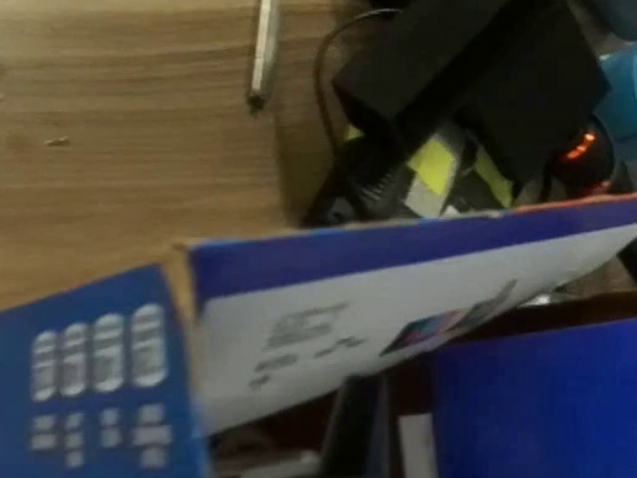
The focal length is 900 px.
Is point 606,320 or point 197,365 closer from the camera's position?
point 197,365

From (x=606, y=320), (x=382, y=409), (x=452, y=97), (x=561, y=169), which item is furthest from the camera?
(x=561, y=169)

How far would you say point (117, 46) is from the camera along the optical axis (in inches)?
16.00

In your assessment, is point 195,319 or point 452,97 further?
point 452,97

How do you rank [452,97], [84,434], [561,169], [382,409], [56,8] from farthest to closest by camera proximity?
[561,169] > [452,97] > [56,8] > [84,434] > [382,409]

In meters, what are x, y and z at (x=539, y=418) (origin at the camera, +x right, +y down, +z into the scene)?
(0.057, 0.047, 0.228)

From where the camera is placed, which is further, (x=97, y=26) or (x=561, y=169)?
(x=561, y=169)

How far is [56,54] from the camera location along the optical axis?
388mm

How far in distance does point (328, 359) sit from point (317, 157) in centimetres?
28.1

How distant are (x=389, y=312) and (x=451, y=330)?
0.132 feet

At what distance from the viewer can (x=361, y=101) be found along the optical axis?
43.7 cm

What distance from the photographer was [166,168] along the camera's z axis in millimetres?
412

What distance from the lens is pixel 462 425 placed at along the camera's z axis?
24.7 centimetres

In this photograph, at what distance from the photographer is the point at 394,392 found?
0.26m

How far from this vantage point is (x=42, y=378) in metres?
0.18

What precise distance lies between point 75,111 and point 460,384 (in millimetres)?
218

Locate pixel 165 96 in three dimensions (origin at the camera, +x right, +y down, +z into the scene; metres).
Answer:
(-0.065, -0.062, 0.418)

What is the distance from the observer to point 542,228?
184 mm

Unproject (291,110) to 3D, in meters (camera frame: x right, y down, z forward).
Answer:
(-0.012, -0.064, 0.462)

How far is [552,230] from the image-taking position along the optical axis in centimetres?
18.7

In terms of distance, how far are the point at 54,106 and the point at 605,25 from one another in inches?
16.41

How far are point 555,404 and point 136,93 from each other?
0.25 m

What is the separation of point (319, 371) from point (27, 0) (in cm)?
24.7
